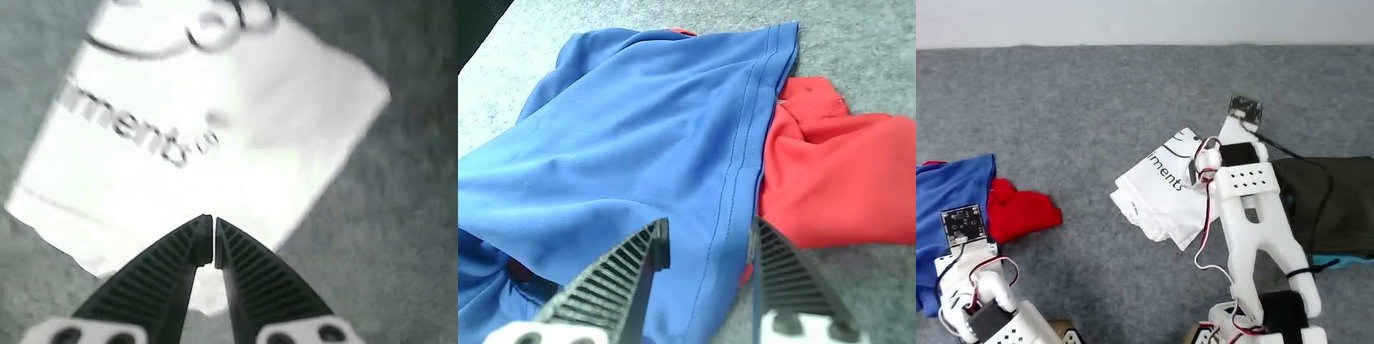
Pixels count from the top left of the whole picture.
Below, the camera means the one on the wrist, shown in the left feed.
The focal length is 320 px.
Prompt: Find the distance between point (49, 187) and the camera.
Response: 21.4 centimetres.

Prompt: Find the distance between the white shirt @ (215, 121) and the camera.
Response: 18.9 centimetres.

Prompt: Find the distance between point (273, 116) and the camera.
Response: 18.4 centimetres.

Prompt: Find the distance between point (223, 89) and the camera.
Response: 18.5 centimetres.

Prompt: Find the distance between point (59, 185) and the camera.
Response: 21.2 centimetres.

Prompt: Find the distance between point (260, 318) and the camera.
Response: 8.2 centimetres.

